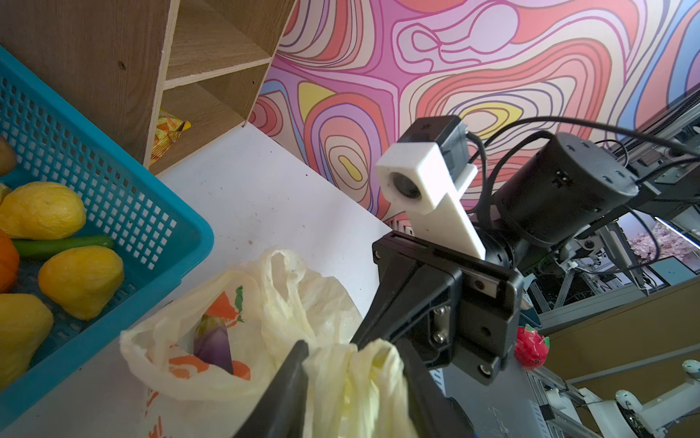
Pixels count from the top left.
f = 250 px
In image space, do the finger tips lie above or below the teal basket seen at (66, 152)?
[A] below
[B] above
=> [A] below
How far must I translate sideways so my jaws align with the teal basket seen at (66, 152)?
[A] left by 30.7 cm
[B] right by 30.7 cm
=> [A] left by 30.7 cm
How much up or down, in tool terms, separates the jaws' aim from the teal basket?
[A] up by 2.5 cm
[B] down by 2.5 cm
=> [A] up by 2.5 cm
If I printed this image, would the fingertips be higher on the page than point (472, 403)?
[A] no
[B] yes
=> [B] yes
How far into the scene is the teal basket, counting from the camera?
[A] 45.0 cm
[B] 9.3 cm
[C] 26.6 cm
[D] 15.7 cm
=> [C] 26.6 cm
